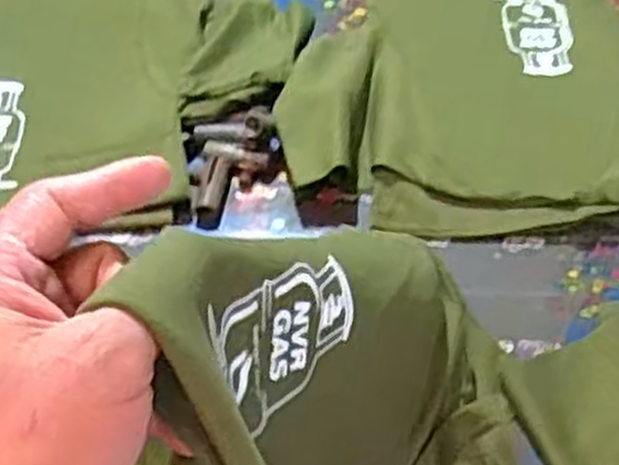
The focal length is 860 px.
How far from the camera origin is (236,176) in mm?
737

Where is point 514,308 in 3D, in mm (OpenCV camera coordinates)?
(156, 58, 650)

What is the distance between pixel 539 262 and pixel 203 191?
0.914ft

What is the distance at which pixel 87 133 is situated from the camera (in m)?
0.753

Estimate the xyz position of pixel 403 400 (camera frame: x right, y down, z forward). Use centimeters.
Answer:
(5.7, 10.2, 52.2)

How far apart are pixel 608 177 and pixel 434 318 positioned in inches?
9.08

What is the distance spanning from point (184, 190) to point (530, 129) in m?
0.305

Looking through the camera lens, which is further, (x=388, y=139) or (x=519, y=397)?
(x=388, y=139)

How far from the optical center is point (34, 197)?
31.8 centimetres

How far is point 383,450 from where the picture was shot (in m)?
0.507

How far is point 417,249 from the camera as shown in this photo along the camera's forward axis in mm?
570

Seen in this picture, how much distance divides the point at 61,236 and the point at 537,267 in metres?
0.447

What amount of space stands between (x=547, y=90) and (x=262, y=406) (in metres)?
0.523

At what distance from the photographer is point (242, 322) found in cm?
34.4

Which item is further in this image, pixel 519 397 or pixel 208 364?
pixel 519 397

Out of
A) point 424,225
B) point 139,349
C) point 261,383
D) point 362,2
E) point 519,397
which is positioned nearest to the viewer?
point 139,349

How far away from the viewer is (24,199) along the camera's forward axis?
12.49 inches

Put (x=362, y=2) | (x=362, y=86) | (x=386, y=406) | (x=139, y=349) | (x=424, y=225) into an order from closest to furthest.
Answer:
(x=139, y=349)
(x=386, y=406)
(x=424, y=225)
(x=362, y=86)
(x=362, y=2)

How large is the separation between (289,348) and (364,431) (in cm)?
13.5

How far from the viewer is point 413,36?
0.835 metres

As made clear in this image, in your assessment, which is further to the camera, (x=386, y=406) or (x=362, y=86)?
(x=362, y=86)

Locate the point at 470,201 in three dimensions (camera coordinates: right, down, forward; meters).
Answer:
(0.134, -0.026, 0.711)

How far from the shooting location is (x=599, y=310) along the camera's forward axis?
64.1cm
